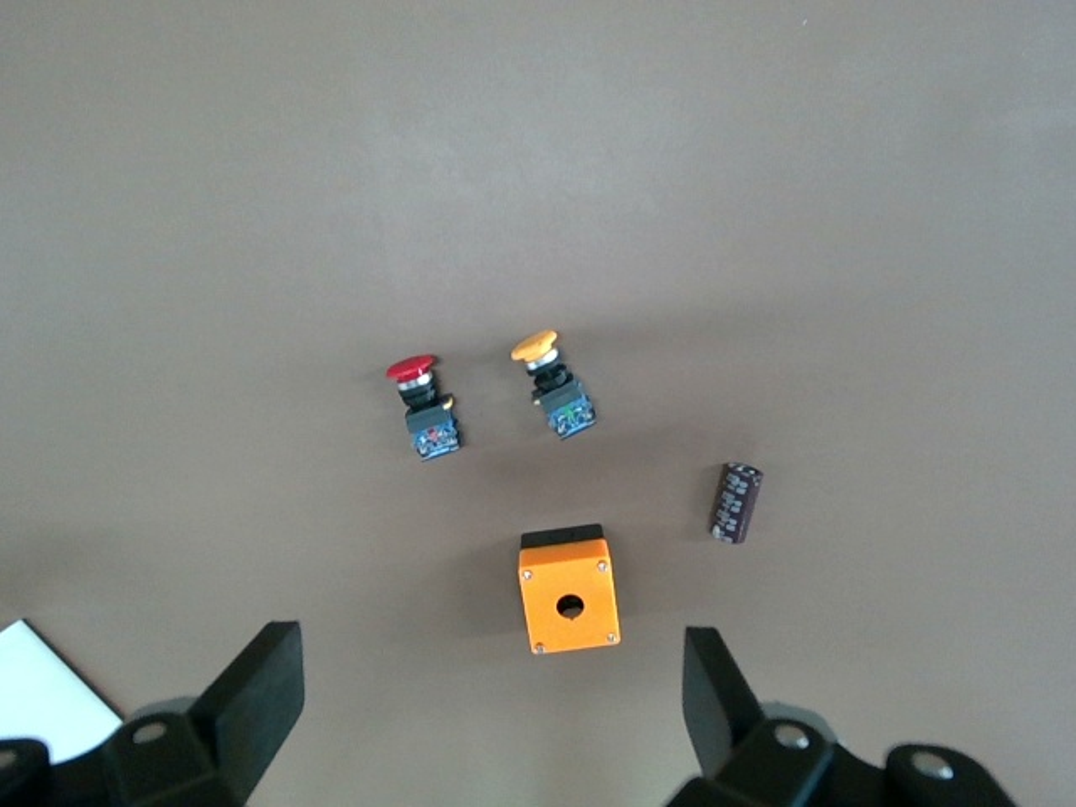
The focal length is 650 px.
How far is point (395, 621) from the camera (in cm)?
58.5
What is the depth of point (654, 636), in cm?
59.1
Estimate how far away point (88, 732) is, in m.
0.57
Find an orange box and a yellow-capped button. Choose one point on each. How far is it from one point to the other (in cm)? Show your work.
Orange box: at (565, 564), depth ~ 50.5 cm
Yellow-capped button: at (535, 345), depth ~ 49.6 cm
Offset in the image plane ~ 17.0 cm
Depth offset = 50.5 - 49.6 = 0.9 cm
Straight-line distance = sqrt(offset in the image plane**2 + depth offset**2) = sqrt(17.0**2 + 0.9**2) = 17.0 cm
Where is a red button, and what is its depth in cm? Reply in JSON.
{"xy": [406, 370], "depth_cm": 50.2}
